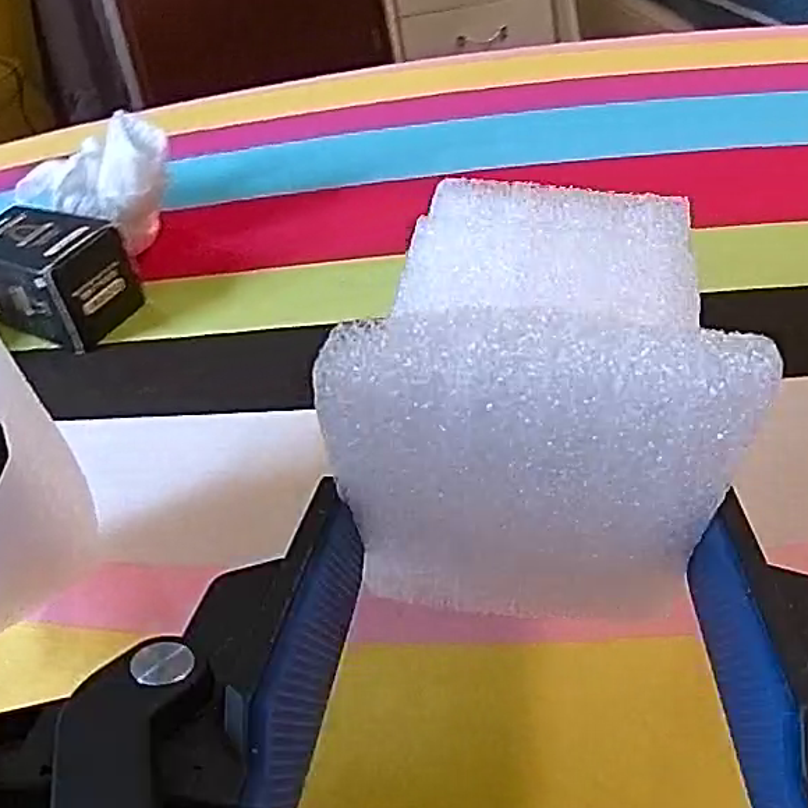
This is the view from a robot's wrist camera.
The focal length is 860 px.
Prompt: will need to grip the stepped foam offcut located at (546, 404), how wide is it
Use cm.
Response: roughly 5.4 cm

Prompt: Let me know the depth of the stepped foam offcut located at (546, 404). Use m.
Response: 0.098 m from the camera.

